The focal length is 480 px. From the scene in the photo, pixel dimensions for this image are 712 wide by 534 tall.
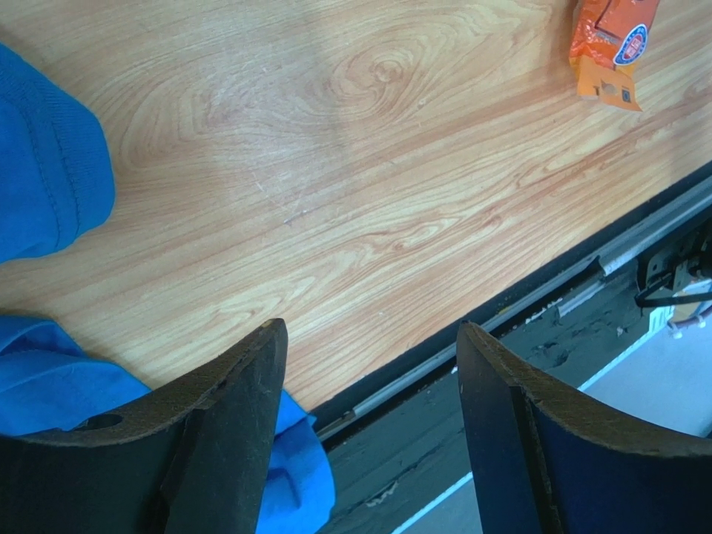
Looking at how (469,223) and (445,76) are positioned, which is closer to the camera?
(445,76)

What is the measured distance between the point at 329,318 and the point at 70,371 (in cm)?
12.2

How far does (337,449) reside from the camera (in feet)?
1.002

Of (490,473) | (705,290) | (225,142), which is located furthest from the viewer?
(705,290)

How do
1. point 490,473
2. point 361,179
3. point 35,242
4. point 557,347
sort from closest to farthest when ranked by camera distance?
point 490,473
point 35,242
point 361,179
point 557,347

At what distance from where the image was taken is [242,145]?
0.205 meters

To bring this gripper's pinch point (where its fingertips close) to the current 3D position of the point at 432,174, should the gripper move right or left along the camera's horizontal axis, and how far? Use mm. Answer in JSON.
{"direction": "right", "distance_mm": 37}

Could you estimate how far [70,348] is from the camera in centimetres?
19.7

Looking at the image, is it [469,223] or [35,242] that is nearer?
[35,242]

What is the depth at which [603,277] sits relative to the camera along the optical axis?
39.1 cm

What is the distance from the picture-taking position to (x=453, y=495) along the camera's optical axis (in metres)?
0.396

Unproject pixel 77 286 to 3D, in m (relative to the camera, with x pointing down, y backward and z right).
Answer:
(0.008, -0.194, -0.110)

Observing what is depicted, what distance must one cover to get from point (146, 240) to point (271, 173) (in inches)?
2.35

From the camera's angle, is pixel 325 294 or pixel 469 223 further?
pixel 469 223

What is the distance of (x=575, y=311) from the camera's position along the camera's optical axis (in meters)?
0.388

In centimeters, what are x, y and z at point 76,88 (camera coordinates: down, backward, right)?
(-6.2, -16.9, -9.6)

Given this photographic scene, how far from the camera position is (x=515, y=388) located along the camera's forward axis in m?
0.091

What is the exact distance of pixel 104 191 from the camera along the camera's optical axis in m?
0.167

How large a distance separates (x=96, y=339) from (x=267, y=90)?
12.7 centimetres

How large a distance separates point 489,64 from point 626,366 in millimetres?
366

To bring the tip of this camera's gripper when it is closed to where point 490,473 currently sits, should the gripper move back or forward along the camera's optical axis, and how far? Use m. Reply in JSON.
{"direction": "back", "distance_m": 0.044}

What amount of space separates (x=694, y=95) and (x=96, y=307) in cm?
43.0

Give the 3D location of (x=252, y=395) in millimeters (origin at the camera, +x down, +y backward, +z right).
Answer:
(28, -105, -22)

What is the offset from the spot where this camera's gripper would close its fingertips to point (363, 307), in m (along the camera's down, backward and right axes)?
(0.003, -0.124, -0.001)

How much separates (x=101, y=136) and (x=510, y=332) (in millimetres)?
291

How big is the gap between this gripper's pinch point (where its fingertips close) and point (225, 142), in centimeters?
10.6

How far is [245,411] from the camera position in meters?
0.101
